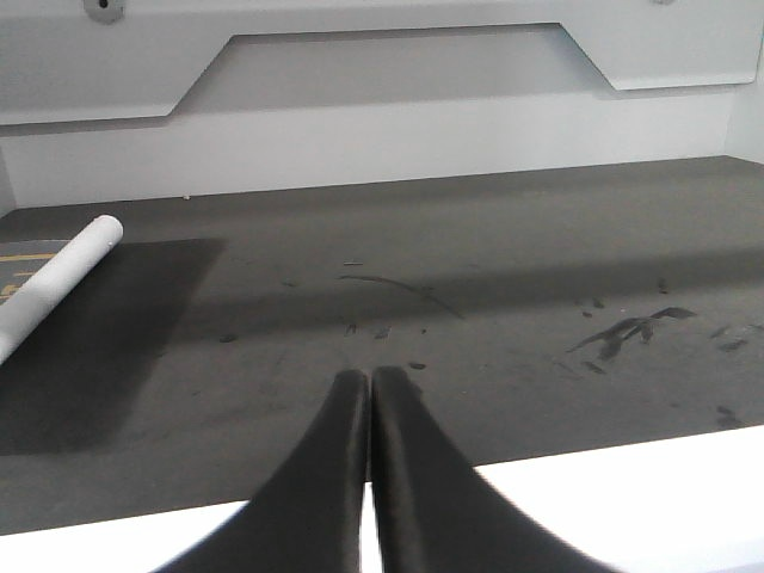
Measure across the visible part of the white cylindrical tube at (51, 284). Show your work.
Real size ≈ 3.2 cm
Edges: (37, 271), (64, 296)
Size in pixels = √((64 - 37)² + (296 - 271)²) = 37 px
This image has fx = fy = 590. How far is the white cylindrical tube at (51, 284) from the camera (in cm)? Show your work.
Distance = focal length × real size / size in pixels = 590 × 3.2 / 37 = 51.0 cm
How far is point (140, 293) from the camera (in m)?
0.579
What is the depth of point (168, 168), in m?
0.930
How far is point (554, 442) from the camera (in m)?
0.349
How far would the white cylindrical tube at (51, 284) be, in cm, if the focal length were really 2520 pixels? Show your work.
Distance = focal length × real size / size in pixels = 2520 × 3.2 / 37 = 217.9 cm
